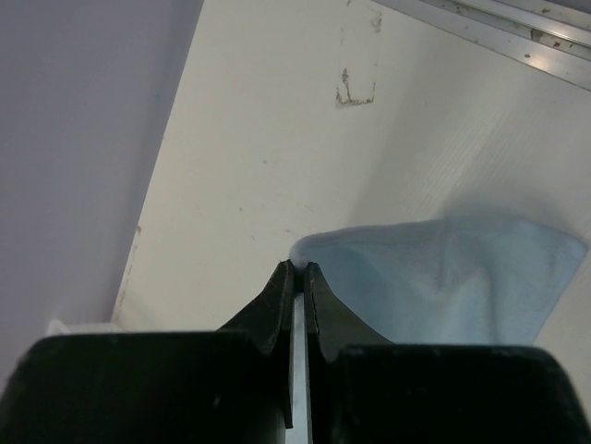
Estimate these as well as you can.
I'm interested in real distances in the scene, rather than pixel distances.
[request] How much distance lies between the spot at pixel [408, 287] and the spot at pixel [22, 98], point to point?
[reply] It's about 18.4 inches.
[request] What's the spatial distance between the spot at pixel [502, 136] and the spot at pixel [71, 313]?
[reply] That's roughly 28.4 inches.
[request] Which one's nearer, the spot at pixel [408, 287] or the spot at pixel [433, 29]?
[reply] Looks like the spot at pixel [408, 287].
[request] Nearer to camera: the spot at pixel [454, 200], or the spot at pixel [234, 18]?
[reply] It looks like the spot at pixel [454, 200] is nearer.
[request] How much more remote from the camera is the spot at pixel [22, 98] than the spot at pixel [502, 136]?
[reply] Something like 3.7 inches.
[request] Measure how far the spot at pixel [454, 200] and the spot at pixel [433, 29] are from each other.
[reply] Somewhere around 6.4 inches.
